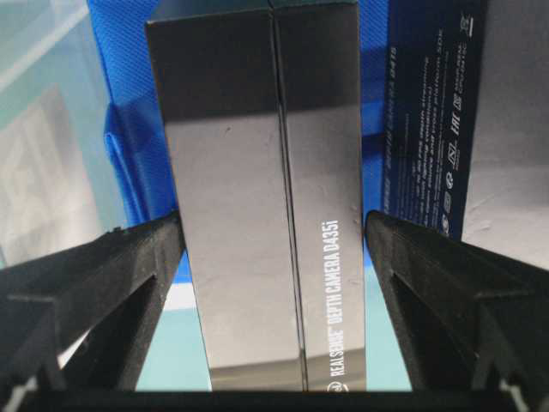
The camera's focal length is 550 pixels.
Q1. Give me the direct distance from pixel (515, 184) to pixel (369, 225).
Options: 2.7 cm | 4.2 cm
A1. 4.2 cm

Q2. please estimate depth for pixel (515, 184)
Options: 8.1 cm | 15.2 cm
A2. 15.2 cm

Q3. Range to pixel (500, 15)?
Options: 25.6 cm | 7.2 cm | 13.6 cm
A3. 13.6 cm

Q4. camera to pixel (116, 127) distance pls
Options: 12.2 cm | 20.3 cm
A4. 20.3 cm

